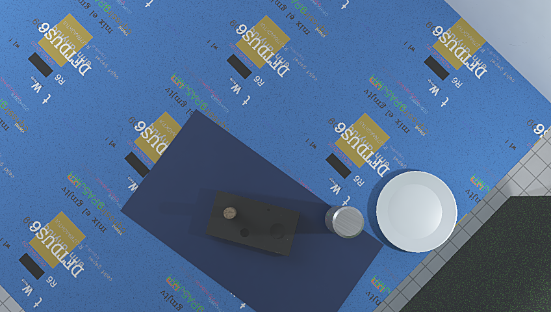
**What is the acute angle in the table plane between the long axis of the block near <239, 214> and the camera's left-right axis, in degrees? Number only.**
15

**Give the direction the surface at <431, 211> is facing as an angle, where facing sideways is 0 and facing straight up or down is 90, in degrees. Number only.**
90

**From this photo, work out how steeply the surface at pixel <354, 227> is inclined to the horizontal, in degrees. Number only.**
0

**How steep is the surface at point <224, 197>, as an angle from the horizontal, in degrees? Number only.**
0

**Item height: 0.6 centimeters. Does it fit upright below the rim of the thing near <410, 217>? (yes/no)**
yes

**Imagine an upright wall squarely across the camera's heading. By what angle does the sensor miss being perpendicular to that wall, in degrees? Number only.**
5

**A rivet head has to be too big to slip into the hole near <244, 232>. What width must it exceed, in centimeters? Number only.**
1.7

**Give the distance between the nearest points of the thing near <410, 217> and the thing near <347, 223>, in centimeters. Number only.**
4.4

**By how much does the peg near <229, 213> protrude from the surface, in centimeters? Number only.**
4.7

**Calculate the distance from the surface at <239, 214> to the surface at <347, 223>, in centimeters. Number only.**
21.9

